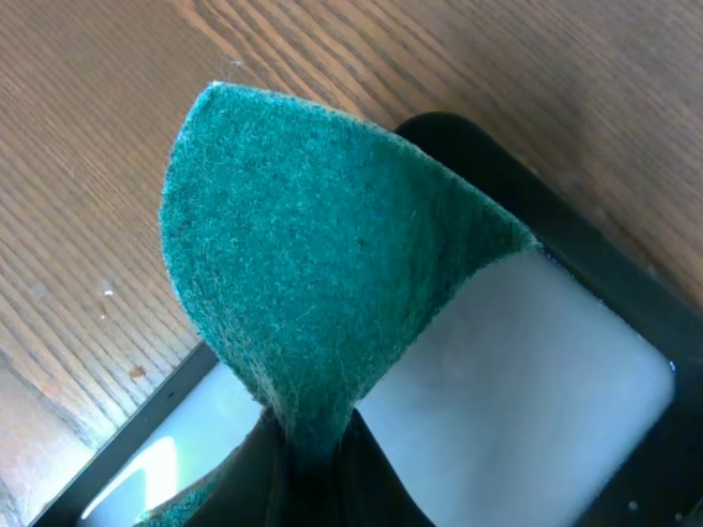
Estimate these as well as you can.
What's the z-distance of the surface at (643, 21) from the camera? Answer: 261 millimeters
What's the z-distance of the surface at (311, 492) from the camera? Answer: 76 millimeters
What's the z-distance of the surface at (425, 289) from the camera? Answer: 84 millimeters
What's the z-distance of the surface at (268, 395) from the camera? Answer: 82 millimeters
